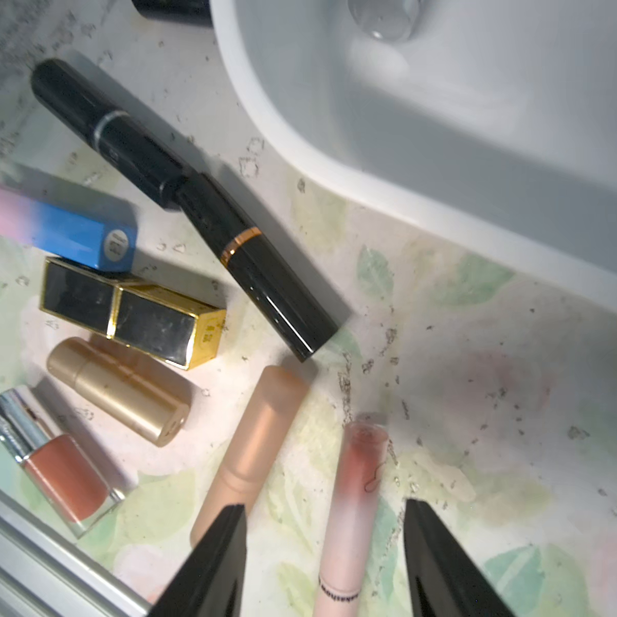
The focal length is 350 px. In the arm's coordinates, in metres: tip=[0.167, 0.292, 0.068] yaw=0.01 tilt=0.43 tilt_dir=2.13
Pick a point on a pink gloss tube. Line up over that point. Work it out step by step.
Pink gloss tube: at (351, 496)
Spot straight below the gripper: (343, 444)
Gap right in the picture ~ 0.004 m
Gap up in the picture ~ -0.018 m
Picture right, in the arm's axes = (cos(yaw), sin(yaw)) = (cos(0.01), sin(0.01)) = (1.000, 0.010)
Picture up, in the arm's axes = (-sin(yaw), cos(yaw)) = (-0.010, 1.000)
Move = gap right * picture right + gap up * picture up = 0.004 * (1.000, 0.010) + (-0.018) * (-0.010, 1.000) = (0.004, -0.018) m
New position = tip + move = (0.167, 0.292) + (0.004, -0.018) = (0.171, 0.274) m
Length of the move = sqrt(0.004**2 + (-0.018)**2) = 0.018 m
Already lined up (within 0.02 m)? 0.018 < 0.02, so yes
